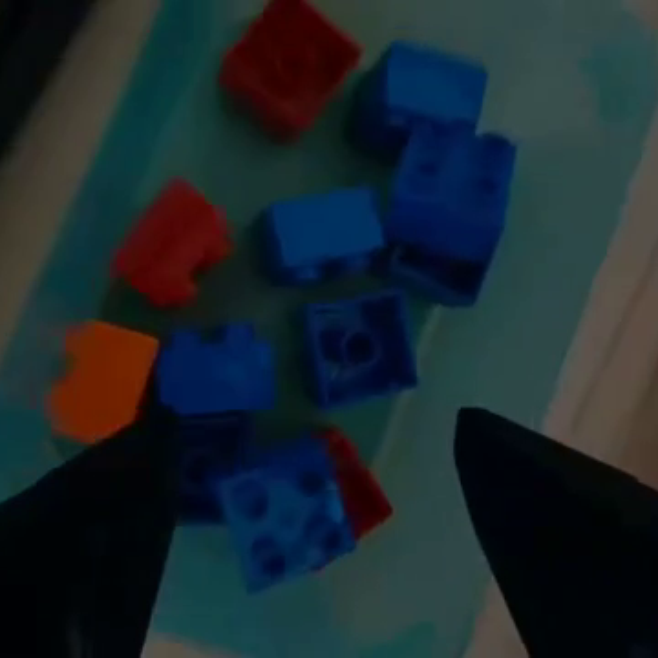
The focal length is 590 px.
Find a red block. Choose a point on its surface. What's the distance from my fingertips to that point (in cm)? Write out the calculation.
Where the fingertips would meet: at (329, 438), depth ≈ 11.0 cm
Red block: at (289, 64), depth ≈ 17.6 cm
Forward = object depth − fingertip depth = 17.6 − 11.0 = 6.6 cm
Right of the fingertips ≈ -0.6 cm
Down from the fingertips ≈ -9.9 cm
Straight-line distance = √(forward² + right² + down²) = √(6.6² + (-0.6)² + (-9.9)²) = 11.9 cm
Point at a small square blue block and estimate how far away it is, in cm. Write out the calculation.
Location: (284, 514)
Edges: (265, 457), (307, 571)
Size in pixels = √((307 − 265)² + (571 − 457)²) = 121 px
Real size ≈ 3.2 cm
Distance = focal length × real size / size in pixels = 590 × 3.2 / 121 = 15.6 cm
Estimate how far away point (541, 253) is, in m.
0.222
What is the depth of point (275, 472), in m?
0.157
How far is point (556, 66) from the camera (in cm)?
22.3
